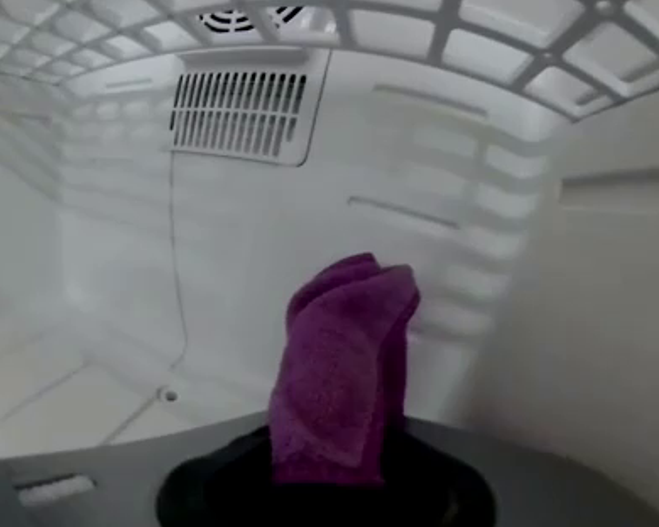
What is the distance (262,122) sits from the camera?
129mm

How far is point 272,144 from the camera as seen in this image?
130mm

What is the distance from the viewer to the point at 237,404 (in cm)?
15.7

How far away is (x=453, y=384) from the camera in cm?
12.5

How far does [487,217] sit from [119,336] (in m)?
0.270

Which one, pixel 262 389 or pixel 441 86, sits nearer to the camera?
pixel 441 86

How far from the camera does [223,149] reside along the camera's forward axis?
136 mm

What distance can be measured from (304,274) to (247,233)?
4.0 centimetres

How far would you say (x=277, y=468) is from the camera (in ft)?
0.208

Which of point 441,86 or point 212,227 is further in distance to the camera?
point 212,227

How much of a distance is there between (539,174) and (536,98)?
0.127ft

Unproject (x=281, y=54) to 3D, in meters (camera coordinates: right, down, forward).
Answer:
(-0.026, -0.113, 0.119)

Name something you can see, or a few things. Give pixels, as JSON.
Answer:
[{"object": "cloth", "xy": [338, 365]}]

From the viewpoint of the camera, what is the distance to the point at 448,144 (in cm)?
11.2

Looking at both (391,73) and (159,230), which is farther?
(159,230)

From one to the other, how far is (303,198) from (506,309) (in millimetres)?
119

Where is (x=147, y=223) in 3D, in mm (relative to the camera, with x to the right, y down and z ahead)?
(-123, -29, 153)

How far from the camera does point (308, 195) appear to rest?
0.428 feet
